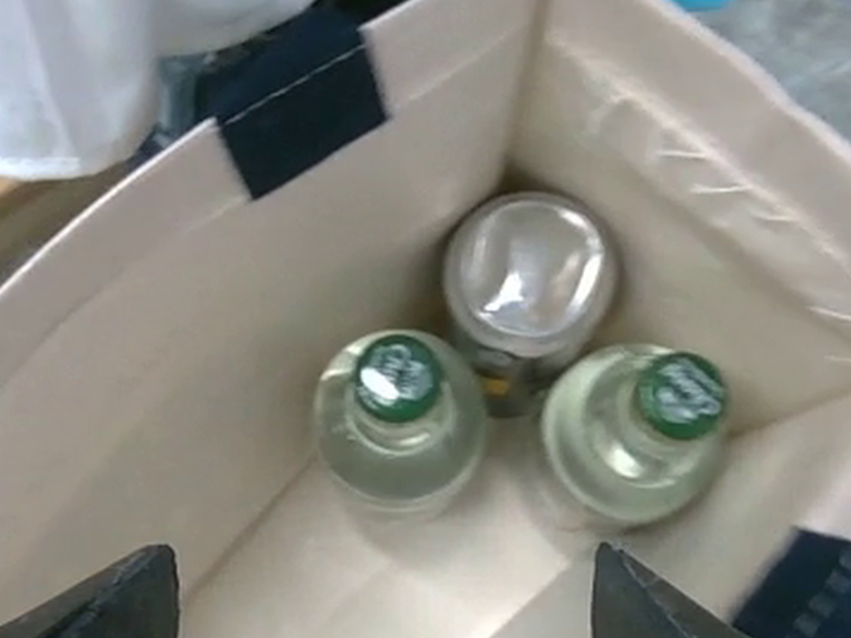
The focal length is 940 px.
between the Chang bottle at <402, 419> and the foil-lidded container at <529, 271>, the one farther from the fingertips is the foil-lidded container.
To reach the horizontal middle of the picture, the canvas bag at <77, 445> must slide right.
